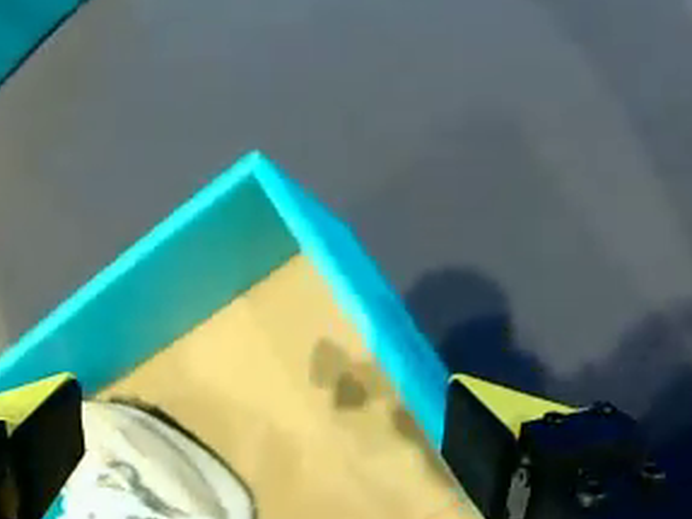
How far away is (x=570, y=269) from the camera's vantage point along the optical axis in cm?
32.4

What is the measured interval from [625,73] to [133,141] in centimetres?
42.4

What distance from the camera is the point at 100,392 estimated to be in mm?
384

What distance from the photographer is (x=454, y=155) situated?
0.354 m

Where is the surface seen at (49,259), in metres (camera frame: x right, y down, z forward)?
(-0.281, 0.007, 0.429)

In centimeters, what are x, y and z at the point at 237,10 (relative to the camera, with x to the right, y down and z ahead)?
(-9.6, -22.8, 42.3)

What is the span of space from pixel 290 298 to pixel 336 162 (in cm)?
10.5

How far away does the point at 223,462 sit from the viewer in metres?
0.354

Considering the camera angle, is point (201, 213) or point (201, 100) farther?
point (201, 100)

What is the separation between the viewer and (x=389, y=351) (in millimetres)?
206

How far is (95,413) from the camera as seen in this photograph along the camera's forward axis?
32.4 centimetres

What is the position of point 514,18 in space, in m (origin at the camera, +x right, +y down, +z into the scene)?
(0.141, -0.184, 0.358)

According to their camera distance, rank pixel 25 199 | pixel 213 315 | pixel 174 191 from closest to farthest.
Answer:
pixel 213 315 < pixel 174 191 < pixel 25 199

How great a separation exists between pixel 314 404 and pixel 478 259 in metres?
0.149

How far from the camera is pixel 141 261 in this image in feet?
0.802

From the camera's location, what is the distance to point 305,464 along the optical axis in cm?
34.2

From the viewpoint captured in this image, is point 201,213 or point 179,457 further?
point 179,457

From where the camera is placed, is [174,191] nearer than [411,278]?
No

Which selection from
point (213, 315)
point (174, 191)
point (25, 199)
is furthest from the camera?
point (25, 199)

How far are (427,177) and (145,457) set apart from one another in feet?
0.907

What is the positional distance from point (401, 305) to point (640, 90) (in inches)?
9.52

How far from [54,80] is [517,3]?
1.574 ft

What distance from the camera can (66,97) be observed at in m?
0.461
